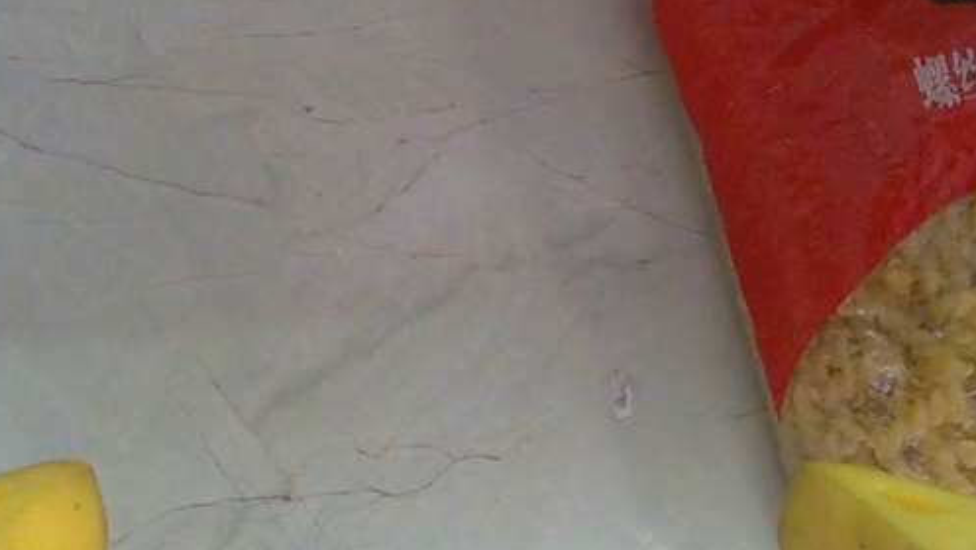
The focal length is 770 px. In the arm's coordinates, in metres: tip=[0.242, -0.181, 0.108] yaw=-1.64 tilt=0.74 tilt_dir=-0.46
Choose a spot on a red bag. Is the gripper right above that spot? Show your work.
Red bag: at (882, 93)
Where the gripper would land: (313, 451)
Offset right in the image ≈ 0.128 m
Offset up in the image ≈ 0.082 m
Image right, in the arm's axes = (cos(yaw), sin(yaw)) = (cos(-1.64), sin(-1.64)) = (-0.069, -0.998)
Image up, in the arm's axes = (-sin(yaw), cos(yaw)) = (0.998, -0.069)
Move = offset right × image right + offset up × image up = 0.128 × (-0.069, -0.998) + 0.082 × (0.998, -0.069) = (0.073, -0.133) m
New position = tip + move = (0.242, -0.181) + (0.073, -0.133) = (0.315, -0.314) m
Distance to move = √(0.073² + (-0.133)²) = 0.152 m
Lined up (within 0.02 m)? 0.152 ≥ 0.02, so no
